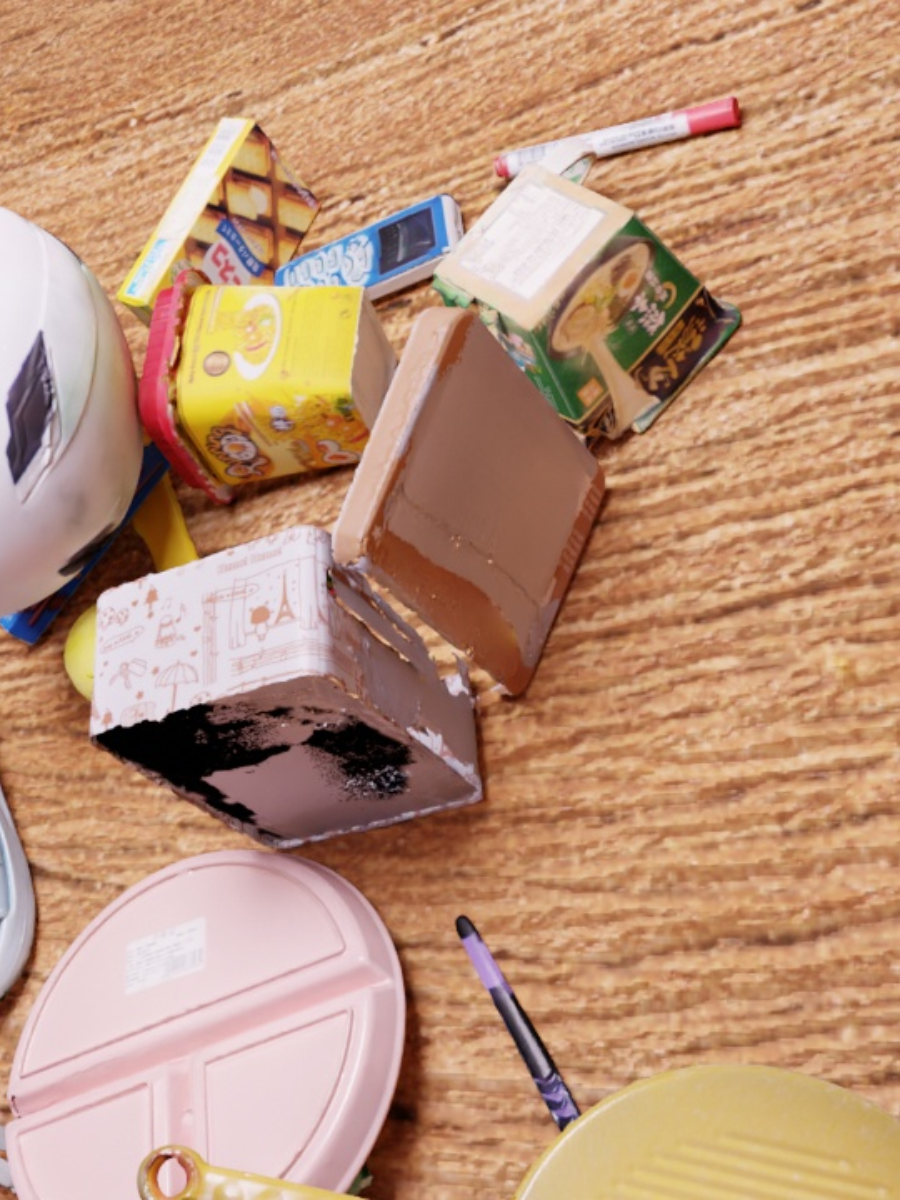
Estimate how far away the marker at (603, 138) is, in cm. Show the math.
Edge pixels: (494, 166), (739, 110)
Real span across the line of sight ≈ 14.7 cm
Apparent span = √((739 − 494)² + (166 − 110)²) = 251 px
Focal length ≈ 1530 px
Depth = focal length × real span / apparent span = 1530 × 14.7 / 251 = 89.6 cm
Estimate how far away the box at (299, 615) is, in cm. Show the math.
Edge pixels: (155, 782), (564, 421)
Real span across the line of sight ≈ 26.1 cm
Apparent span = √((564 − 155)² + (782 − 421)²) = 546 px
Depth = focal length × real span / apparent span = 1530 × 26.1 / 546 = 73.1 cm
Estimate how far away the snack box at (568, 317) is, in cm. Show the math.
Edge pixels: (484, 212), (679, 393)
Real span across the line of sight ≈ 14.0 cm
Apparent span = √((679 − 484)² + (393 − 212)²) = 266 px
Depth = focal length × real span / apparent span = 1530 × 14.0 / 266 = 80.5 cm
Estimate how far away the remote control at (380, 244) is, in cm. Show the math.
Edge pixels: (276, 284), (458, 204)
Real span across the line of sight ≈ 12.3 cm
Apparent span = √((458 − 276)² + (284 − 204)²) = 199 px
Depth = focal length × real span / apparent span = 1530 × 12.3 / 199 = 94.6 cm
